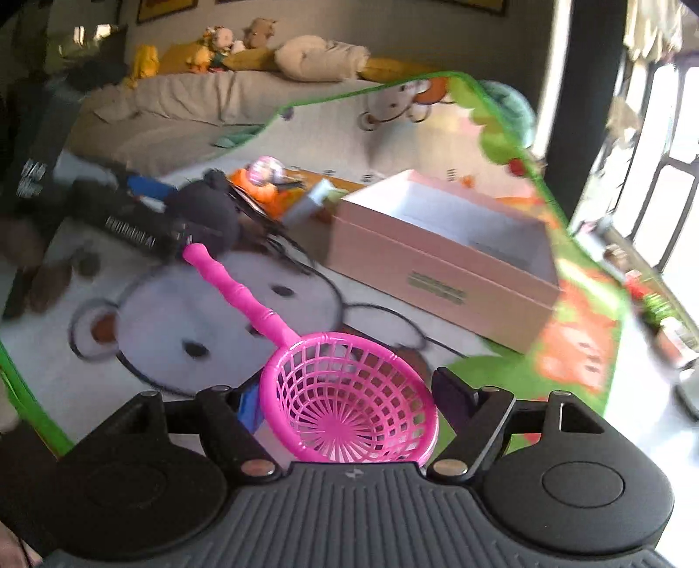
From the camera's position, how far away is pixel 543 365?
239 millimetres

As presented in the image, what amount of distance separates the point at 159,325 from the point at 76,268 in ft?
0.446

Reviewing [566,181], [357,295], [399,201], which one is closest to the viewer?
[357,295]

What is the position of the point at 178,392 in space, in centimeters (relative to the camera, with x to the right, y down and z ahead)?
(-10.2, 5.7, 16.3)

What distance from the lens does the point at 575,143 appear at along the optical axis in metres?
0.900

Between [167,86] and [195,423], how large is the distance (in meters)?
2.092

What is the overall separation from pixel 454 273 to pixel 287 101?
1340 millimetres

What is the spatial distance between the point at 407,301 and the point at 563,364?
0.509ft

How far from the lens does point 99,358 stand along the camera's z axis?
0.535ft

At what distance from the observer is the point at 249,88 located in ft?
4.129

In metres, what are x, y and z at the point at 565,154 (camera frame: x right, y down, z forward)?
(0.778, -0.518, 0.938)

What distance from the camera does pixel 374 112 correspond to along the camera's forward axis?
715 mm

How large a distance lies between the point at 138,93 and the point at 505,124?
2121mm

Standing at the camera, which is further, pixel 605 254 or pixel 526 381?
pixel 605 254

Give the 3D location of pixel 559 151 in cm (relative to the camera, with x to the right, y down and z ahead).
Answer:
(75.1, -52.5, 93.7)

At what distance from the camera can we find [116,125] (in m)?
1.189

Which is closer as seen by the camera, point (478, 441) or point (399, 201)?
point (478, 441)

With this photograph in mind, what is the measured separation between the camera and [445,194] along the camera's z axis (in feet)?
1.282

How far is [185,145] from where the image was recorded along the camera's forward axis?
3.025 feet

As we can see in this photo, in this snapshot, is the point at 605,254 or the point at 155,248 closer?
the point at 155,248

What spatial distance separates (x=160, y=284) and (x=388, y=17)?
1.565 m

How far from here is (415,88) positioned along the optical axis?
622 mm

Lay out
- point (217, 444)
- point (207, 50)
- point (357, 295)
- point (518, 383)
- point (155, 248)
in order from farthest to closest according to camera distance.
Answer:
1. point (207, 50)
2. point (357, 295)
3. point (518, 383)
4. point (155, 248)
5. point (217, 444)
